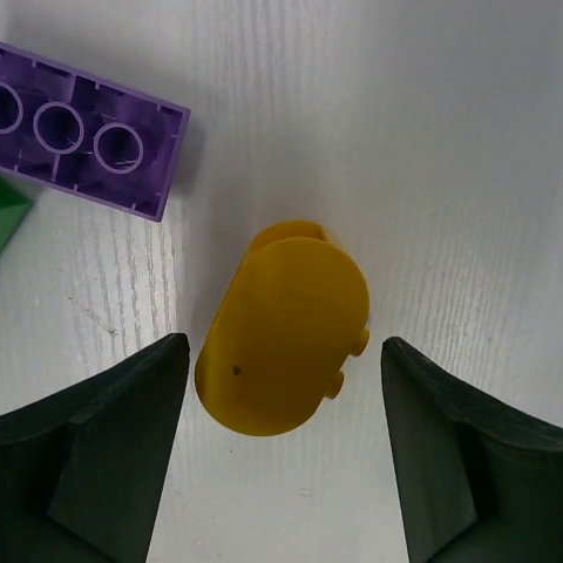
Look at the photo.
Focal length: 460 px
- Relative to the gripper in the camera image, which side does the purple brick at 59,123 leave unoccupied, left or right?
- Right
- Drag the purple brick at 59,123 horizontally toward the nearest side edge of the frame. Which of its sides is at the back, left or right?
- Right
